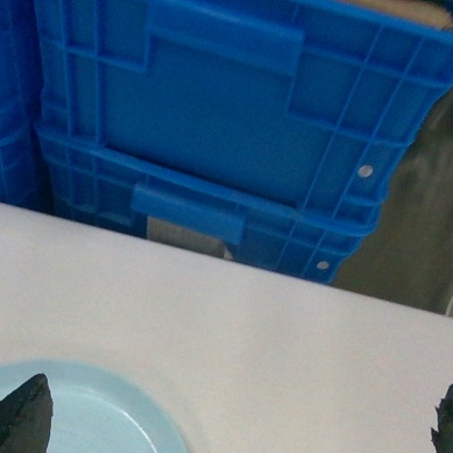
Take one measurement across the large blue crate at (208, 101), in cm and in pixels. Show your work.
Physical span ≈ 29.6 cm
Edges: (42, 92), (425, 114)
Span in the image = √((425 - 42)² + (114 - 92)²) = 384 px
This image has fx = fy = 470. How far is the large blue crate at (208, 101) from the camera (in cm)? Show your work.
Distance = focal length × physical span / span in the image = 470 × 29.6 / 384 = 36.2 cm
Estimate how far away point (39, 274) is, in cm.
37.3
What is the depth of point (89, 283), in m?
0.38
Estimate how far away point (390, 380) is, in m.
0.37
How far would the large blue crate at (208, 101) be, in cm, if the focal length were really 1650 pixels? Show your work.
Distance = focal length × physical span / span in the image = 1650 × 29.6 / 384 = 127.2 cm
